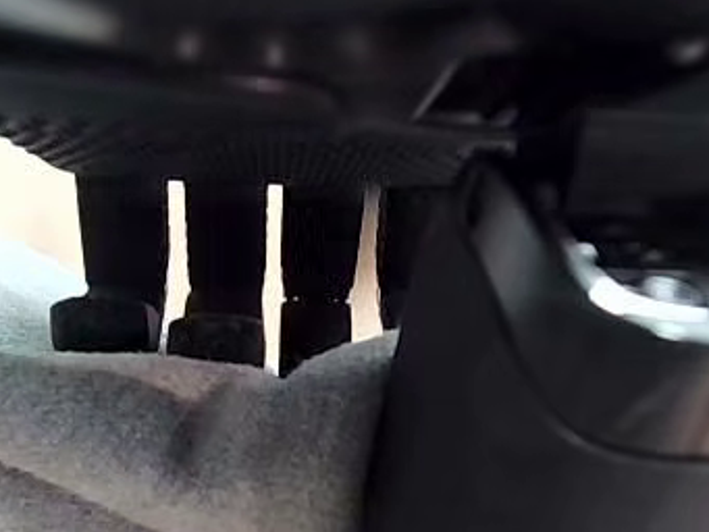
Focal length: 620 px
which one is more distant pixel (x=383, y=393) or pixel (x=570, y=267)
pixel (x=383, y=393)
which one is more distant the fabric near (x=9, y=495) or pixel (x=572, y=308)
fabric near (x=9, y=495)
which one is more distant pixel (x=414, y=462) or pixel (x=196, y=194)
pixel (x=196, y=194)
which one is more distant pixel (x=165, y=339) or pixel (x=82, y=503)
pixel (x=165, y=339)
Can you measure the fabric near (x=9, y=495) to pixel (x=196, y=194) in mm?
62
